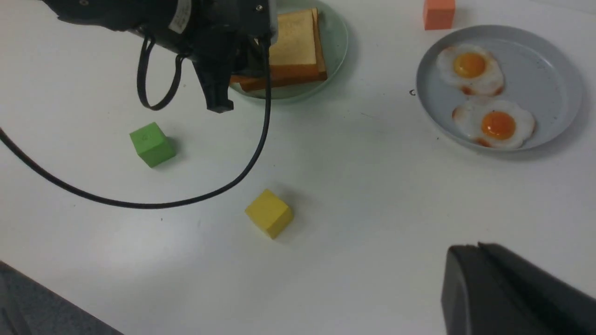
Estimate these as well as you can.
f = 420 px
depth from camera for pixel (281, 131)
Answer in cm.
53.3
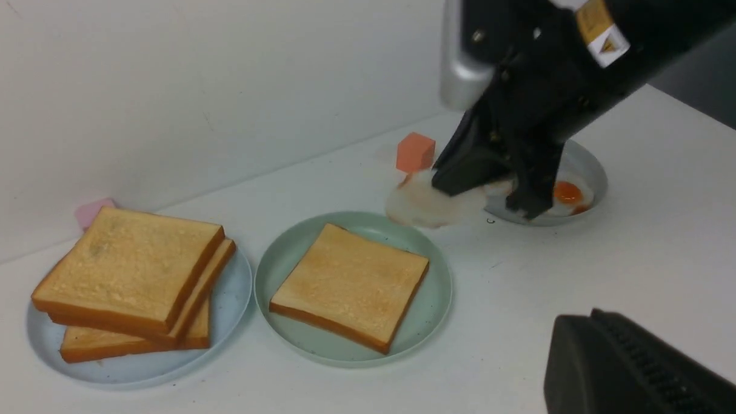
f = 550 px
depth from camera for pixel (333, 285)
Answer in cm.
50.8
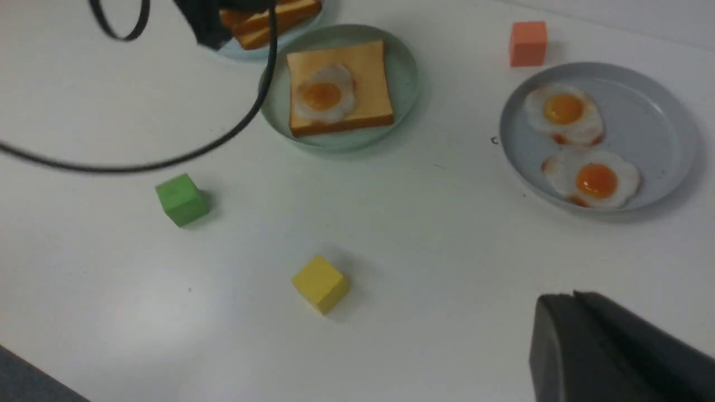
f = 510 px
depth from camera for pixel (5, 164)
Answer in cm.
59.2
